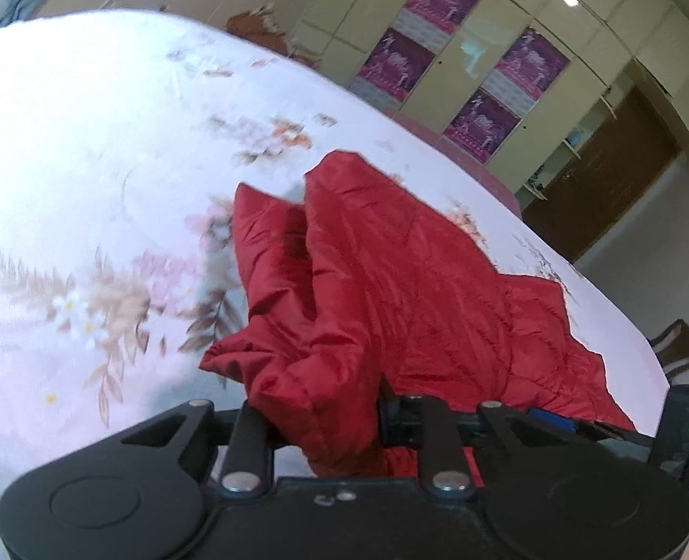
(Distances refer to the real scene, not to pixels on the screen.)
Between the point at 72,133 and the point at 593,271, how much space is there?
3685 millimetres

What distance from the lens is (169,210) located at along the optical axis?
0.803 ft

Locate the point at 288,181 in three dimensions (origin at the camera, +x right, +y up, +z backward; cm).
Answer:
(-5.7, 10.1, -35.6)

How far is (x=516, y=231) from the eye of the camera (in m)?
0.685

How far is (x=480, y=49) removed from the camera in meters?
1.885

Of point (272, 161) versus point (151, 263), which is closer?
point (151, 263)

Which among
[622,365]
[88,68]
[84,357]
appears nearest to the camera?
[84,357]

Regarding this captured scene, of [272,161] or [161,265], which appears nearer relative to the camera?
[161,265]

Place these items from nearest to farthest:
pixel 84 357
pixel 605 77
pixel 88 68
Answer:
1. pixel 84 357
2. pixel 88 68
3. pixel 605 77

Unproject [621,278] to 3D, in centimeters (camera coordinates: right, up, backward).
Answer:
(241.2, 4.1, -241.6)

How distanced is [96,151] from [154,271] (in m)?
0.147

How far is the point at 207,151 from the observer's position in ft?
1.051

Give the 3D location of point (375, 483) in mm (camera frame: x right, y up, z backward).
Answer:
(6, -38, -59)

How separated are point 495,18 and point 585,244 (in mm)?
2243

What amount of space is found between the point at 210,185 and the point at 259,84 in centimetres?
31.9

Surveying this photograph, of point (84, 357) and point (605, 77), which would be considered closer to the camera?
point (84, 357)

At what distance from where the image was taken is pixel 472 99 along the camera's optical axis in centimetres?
212.1

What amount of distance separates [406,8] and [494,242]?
215.9cm

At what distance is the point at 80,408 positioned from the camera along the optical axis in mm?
130

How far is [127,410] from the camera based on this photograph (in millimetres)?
144

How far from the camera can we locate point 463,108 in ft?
7.129

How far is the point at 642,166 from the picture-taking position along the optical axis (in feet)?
7.342

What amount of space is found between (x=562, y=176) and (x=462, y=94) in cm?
123.1
